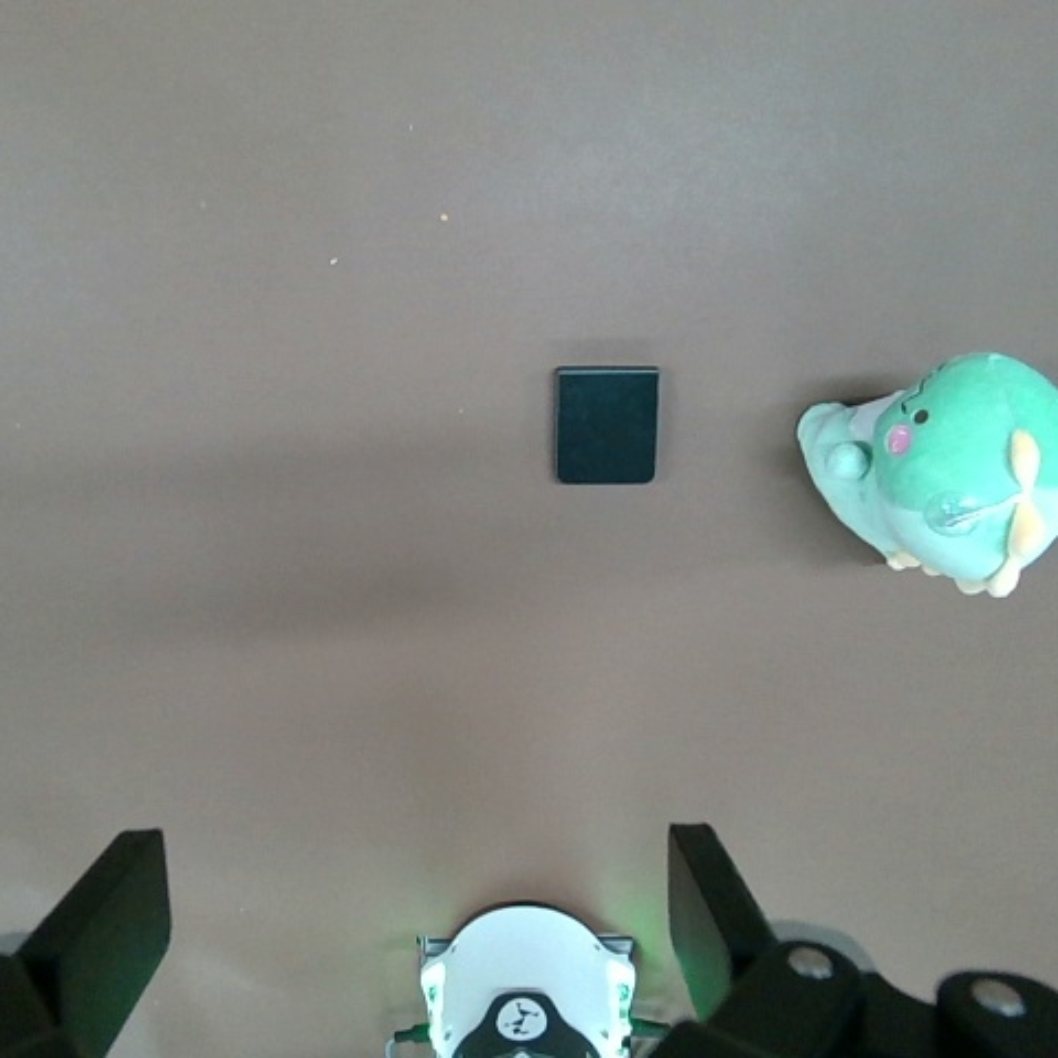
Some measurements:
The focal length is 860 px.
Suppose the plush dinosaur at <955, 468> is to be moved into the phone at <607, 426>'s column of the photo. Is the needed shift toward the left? Yes
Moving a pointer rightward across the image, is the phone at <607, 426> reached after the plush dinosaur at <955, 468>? No
